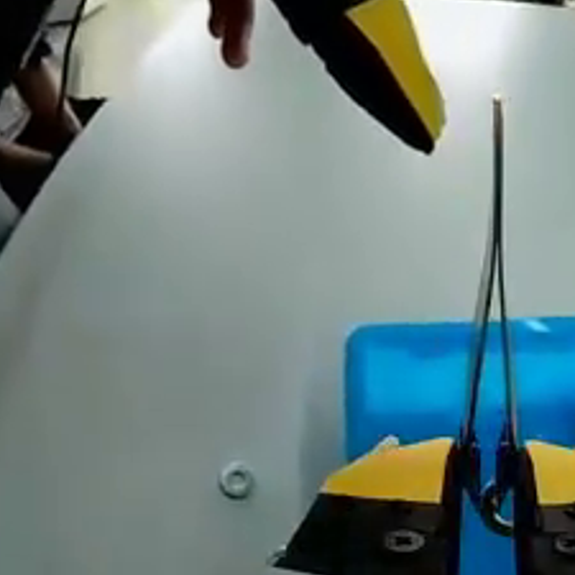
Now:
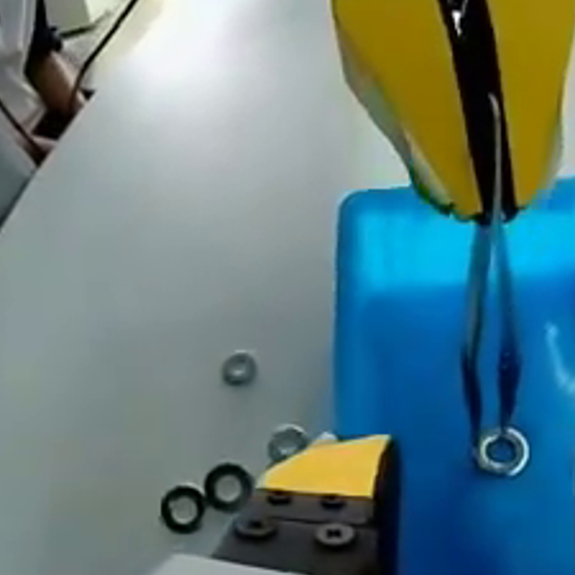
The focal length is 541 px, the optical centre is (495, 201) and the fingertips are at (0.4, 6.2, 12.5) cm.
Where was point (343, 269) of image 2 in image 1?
[351, 391]
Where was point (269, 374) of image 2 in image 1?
[267, 488]
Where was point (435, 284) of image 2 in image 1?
[433, 410]
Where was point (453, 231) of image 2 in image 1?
[450, 363]
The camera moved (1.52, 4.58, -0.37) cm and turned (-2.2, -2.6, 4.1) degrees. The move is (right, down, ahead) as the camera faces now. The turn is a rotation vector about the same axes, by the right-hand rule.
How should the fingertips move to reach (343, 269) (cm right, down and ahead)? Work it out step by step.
Same point in image 1: (351, 391)
Lens distortion: too large to triangulate
Depth by eye ≈ 17.8 cm
Right of the camera = (x − centre x) × depth / focal length = (343 − 495) × 17.8 / 541 = -5.0 cm
Down from the camera = (y − centre y) × depth / focal length = (269 − 201) × 17.8 / 541 = 2.2 cm
From the fingertips = (right, down, depth) − fingertips = (-5.0, 2.2, 17.8) − (0.4, 6.2, 12.5) = (-5.4, -4.0, 5.3) cm
Would closing now pinch that exact spot? no
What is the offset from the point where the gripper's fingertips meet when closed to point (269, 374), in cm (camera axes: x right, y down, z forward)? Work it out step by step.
Same point in image 1: (267, 488)
Lens distortion: too large to triangulate
Depth by eye ≈ 19.5 cm
Right of the camera ≈ -9.0 cm
Down from the camera ≈ 6.9 cm
From the fingertips = (right, down, depth) − fingertips = (-9.0, 6.9, 19.5) − (0.4, 6.2, 12.5) = (-9.4, 0.7, 7.0) cm
Would closing now pinch that exact spot? no
